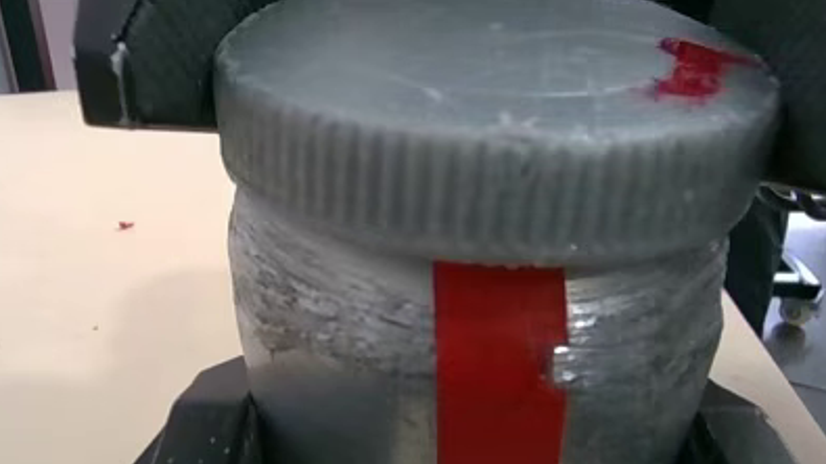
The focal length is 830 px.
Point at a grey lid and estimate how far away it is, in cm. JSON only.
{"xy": [467, 118], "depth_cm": 5.6}
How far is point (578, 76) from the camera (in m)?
0.06
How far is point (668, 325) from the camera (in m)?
0.06
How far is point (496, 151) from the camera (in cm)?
5.4
